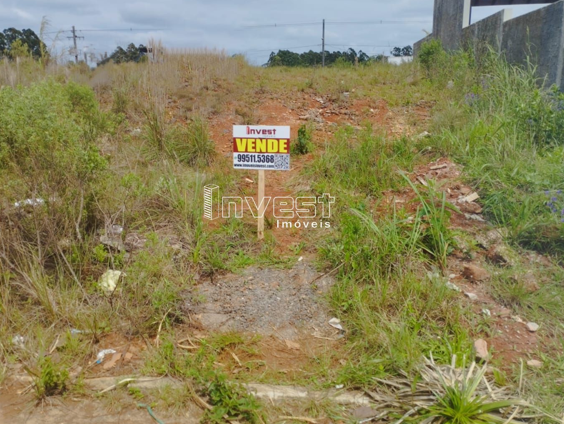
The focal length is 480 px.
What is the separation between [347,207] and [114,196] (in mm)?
2103

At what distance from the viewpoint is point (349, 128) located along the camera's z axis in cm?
649

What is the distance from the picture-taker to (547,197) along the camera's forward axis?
13.1 ft

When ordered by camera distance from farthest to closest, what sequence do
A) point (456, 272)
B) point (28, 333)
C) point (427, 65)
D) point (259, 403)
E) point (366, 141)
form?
1. point (427, 65)
2. point (366, 141)
3. point (456, 272)
4. point (28, 333)
5. point (259, 403)

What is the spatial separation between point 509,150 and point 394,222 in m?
2.07

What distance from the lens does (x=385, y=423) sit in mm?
2422

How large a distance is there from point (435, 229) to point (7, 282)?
305 centimetres

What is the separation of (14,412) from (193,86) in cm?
734

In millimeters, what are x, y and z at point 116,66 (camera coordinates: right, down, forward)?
(-3326, -2915, 9494)

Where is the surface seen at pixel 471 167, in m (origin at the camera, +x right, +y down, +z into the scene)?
(1.91, -0.45, 4.86)

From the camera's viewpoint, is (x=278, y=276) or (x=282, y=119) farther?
(x=282, y=119)

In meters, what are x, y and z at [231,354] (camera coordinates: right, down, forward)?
(-0.31, 0.87, 2.92)

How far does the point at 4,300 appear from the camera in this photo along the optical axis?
3.08 meters

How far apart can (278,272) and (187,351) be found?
108cm

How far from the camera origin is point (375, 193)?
481 centimetres

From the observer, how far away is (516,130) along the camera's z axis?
548 centimetres

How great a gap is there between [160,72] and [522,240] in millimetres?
7263

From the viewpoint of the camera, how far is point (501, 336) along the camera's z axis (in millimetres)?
2989

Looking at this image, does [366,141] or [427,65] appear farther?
[427,65]

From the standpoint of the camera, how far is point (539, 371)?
268cm

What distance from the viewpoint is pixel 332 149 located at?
225 inches

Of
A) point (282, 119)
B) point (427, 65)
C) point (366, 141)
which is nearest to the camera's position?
point (366, 141)

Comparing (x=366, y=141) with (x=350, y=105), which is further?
(x=350, y=105)
